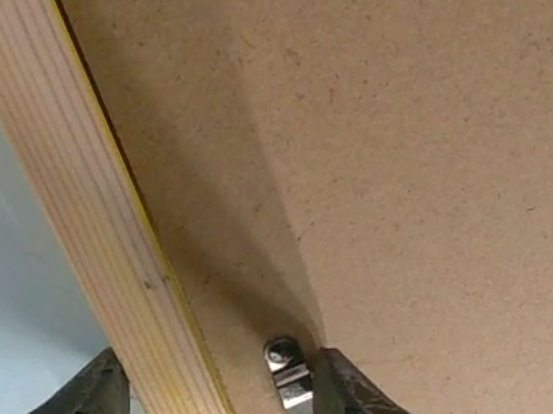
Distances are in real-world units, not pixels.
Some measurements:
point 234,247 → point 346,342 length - 3.5 cm
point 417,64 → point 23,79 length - 7.0 cm
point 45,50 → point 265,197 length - 4.9 cm
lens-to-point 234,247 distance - 14.0 cm
